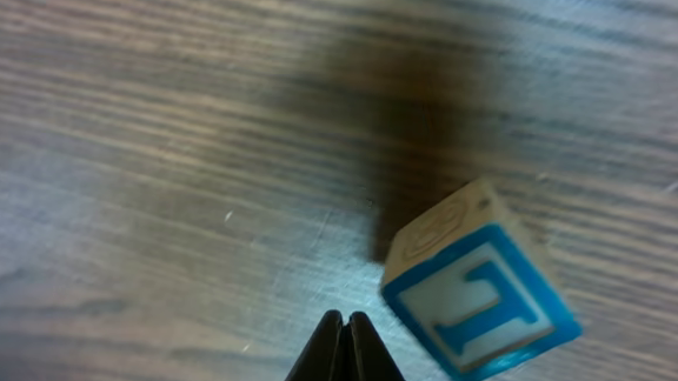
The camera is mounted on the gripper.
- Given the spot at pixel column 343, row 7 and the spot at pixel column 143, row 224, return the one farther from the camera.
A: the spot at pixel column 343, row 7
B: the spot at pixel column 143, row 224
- B: the spot at pixel column 143, row 224
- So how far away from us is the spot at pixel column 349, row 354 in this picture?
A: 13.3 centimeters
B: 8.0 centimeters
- B: 8.0 centimeters
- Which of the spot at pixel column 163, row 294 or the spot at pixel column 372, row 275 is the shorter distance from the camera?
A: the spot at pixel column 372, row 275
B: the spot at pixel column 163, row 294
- A: the spot at pixel column 372, row 275
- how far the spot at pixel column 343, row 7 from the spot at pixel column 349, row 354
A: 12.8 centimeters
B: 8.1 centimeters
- B: 8.1 centimeters
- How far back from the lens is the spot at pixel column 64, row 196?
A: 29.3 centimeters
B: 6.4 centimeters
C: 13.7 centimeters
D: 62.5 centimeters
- C: 13.7 centimeters
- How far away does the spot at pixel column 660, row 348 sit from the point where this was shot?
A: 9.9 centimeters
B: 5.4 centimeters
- A: 9.9 centimeters
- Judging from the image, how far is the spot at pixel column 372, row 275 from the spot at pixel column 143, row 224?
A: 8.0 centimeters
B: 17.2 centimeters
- A: 8.0 centimeters
